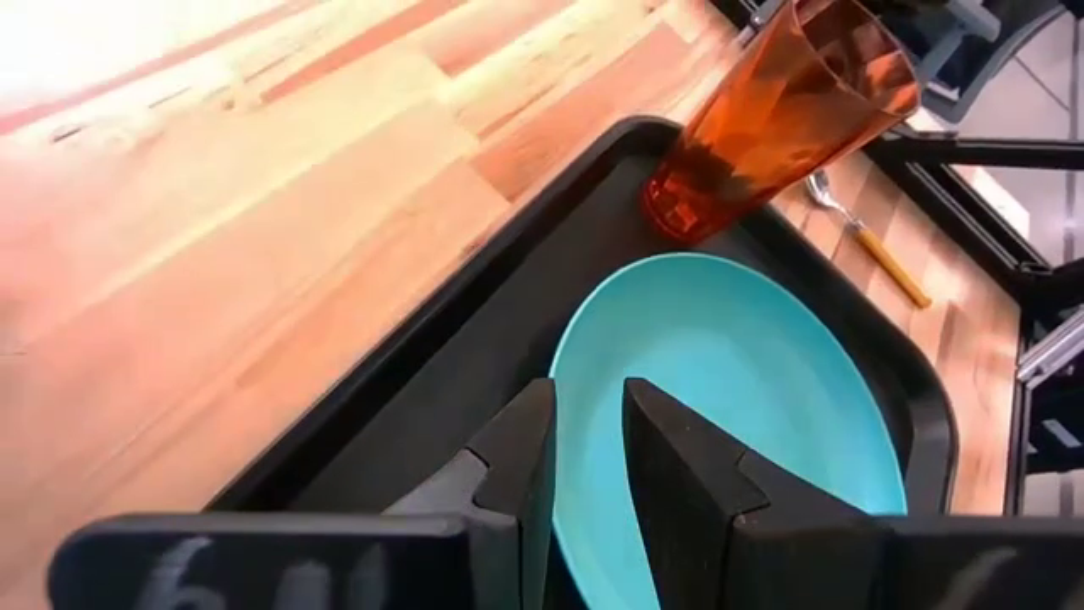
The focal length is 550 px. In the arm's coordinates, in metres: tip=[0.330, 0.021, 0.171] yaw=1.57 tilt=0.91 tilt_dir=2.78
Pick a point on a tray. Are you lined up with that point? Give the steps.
Tray: pixel (419, 395)
Going straight down, the gripper lands at: (408, 513)
Error right in the picture ≈ -0.001 m
Error up in the picture ≈ 0.056 m
Picture right, in the arm's axes = (cos(yaw), sin(yaw)) = (cos(1.57), sin(1.57)) = (0.001, 1.000)
Picture up, in the arm's axes = (-sin(yaw), cos(yaw)) = (-1.000, 0.001)
Move = error right × picture right + error up × picture up = -0.001 × (0.001, 1.000) + 0.056 × (-1.000, 0.001) = (-0.056, -0.001) m
New position = tip + move = (0.330, 0.021) + (-0.056, -0.001) = (0.274, 0.020) m
Distance to move = √((-0.056)² + (-0.001)²) = 0.056 m
Lined up (within 0.02 m)? 0.056 ≥ 0.02, so no
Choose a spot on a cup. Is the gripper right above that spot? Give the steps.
Cup: pixel (818, 90)
Going straight down, the gripper lands at: (408, 513)
Error right in the picture ≈ 0.150 m
Error up in the picture ≈ 0.189 m
Picture right, in the arm's axes = (cos(yaw), sin(yaw)) = (cos(1.57), sin(1.57)) = (0.001, 1.000)
Picture up, in the arm's axes = (-sin(yaw), cos(yaw)) = (-1.000, 0.001)
Move = error right × picture right + error up × picture up = 0.150 × (0.001, 1.000) + 0.189 × (-1.000, 0.001) = (-0.189, 0.150) m
New position = tip + move = (0.330, 0.021) + (-0.189, 0.150) = (0.141, 0.171) m
Distance to move = √((-0.189)² + 0.150²) = 0.241 m
Lined up (within 0.02 m)? 0.241 ≥ 0.02, so no
